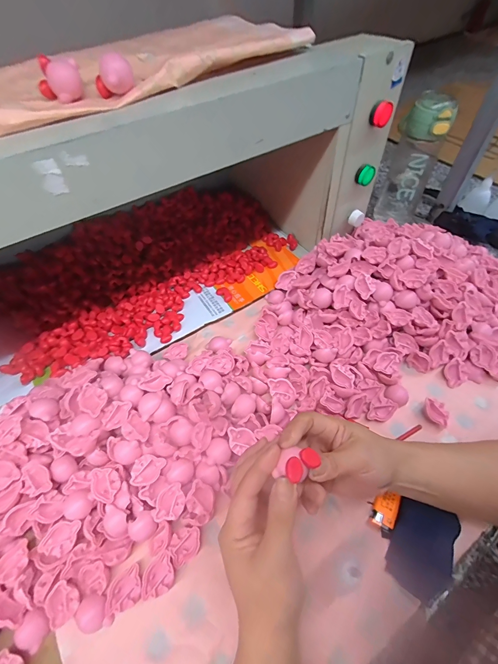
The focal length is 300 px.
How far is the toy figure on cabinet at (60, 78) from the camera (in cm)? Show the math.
Edge pixels: (61, 57), (61, 103)
True size ≈ 4.2 cm
Size in pixels = 103 - 57 = 46 px
Distance = focal length * true size / size in pixels = 300 * 4.2 / 46 = 27.4 cm
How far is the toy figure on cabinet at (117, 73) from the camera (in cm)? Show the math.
Edge pixels: (111, 52), (111, 97)
True size ≈ 4.1 cm
Size in pixels = 97 - 52 = 45 px
Distance = focal length * true size / size in pixels = 300 * 4.1 / 45 = 27.3 cm
